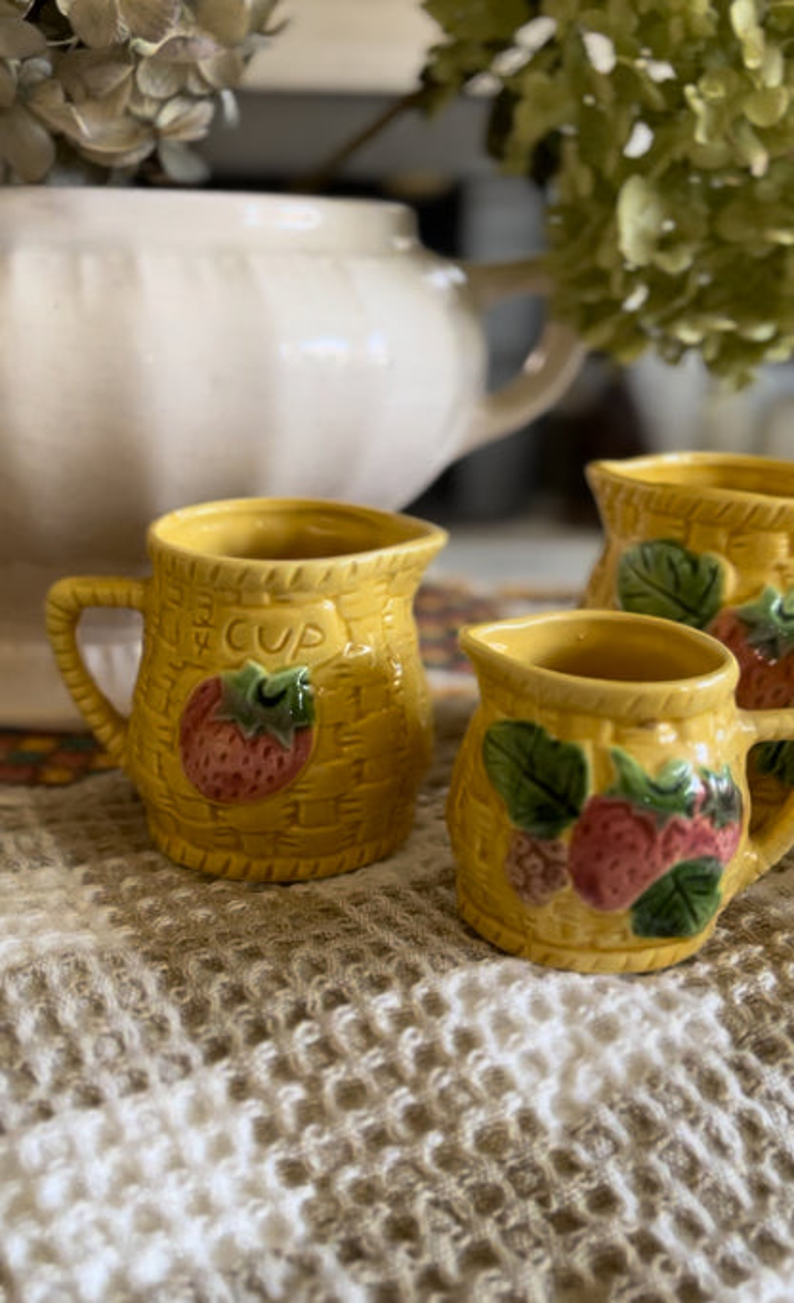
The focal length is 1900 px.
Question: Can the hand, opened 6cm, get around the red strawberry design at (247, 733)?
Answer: yep

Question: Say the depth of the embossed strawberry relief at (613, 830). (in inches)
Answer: 13in

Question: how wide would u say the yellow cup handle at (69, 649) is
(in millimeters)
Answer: 20mm

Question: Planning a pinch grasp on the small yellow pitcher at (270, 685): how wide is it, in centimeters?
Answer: 8cm

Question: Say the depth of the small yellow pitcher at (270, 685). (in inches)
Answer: 14in

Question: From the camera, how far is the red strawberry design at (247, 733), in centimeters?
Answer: 37cm

